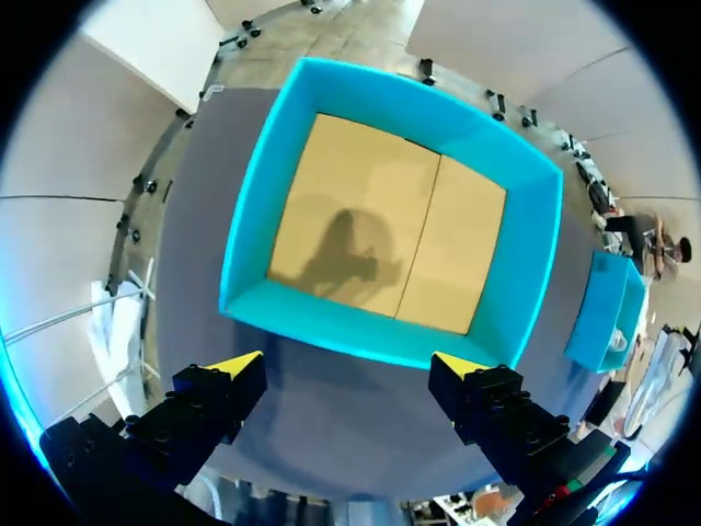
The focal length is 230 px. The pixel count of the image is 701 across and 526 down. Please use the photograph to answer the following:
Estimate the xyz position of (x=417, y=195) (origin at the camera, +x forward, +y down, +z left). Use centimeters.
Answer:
(33.5, -11.3, -10.7)

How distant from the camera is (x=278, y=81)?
0.918 meters

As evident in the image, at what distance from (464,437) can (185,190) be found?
473mm

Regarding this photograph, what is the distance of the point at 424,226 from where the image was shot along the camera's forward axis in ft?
1.124

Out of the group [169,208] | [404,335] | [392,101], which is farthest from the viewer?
[169,208]

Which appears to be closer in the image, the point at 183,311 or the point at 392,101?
the point at 392,101

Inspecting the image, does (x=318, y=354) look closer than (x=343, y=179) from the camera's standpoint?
No

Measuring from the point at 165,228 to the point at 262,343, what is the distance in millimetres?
283

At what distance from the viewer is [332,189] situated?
12.96 inches

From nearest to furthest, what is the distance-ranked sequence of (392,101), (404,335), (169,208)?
(392,101) < (404,335) < (169,208)

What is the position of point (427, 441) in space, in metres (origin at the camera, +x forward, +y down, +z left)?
(0.412, 0.407, -0.187)

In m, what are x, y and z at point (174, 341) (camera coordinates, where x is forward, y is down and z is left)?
(0.360, 0.150, 0.357)

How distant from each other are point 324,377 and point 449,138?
43.3cm

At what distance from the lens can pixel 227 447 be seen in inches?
15.93

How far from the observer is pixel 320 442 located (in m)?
0.400

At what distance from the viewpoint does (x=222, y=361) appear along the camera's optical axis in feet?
1.206

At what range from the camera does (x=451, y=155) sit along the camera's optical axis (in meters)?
0.315

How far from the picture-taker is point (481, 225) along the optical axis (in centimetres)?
34.4

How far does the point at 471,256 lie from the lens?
0.352 m

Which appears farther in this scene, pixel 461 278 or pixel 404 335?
pixel 461 278

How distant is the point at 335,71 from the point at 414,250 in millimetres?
275

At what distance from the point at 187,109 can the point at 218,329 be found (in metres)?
1.262

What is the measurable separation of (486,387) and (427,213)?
1.022 feet
